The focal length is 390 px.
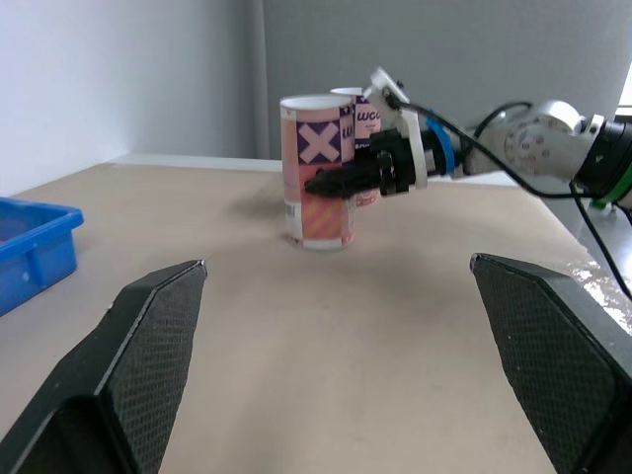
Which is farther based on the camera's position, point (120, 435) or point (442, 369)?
point (442, 369)

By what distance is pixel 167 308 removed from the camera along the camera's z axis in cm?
7.7

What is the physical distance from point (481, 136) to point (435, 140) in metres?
0.042

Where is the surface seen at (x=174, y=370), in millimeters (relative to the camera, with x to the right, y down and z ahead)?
(-29, 27, 79)

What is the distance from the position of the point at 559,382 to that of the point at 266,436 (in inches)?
6.73

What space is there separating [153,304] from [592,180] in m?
0.369

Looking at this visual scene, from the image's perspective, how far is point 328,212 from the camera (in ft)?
1.259

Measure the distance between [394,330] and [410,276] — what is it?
83 mm

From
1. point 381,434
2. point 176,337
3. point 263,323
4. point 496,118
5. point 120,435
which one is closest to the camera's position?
point 120,435

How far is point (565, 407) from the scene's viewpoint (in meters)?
0.066

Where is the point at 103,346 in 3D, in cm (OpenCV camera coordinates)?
(-3.5, 1.8, 6.2)

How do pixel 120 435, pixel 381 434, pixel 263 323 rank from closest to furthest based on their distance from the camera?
pixel 120 435 < pixel 381 434 < pixel 263 323

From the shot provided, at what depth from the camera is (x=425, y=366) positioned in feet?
0.811

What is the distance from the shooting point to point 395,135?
0.359 m

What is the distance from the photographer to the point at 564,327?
6.7cm

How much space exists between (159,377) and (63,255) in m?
0.336

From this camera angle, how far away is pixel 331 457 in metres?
0.191

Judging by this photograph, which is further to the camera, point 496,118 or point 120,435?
point 496,118

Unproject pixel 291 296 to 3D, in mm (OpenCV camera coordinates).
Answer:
(-22, 49, 321)

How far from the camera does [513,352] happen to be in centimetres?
8.2

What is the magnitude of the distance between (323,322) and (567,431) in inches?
9.02

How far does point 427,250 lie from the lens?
39.5 centimetres
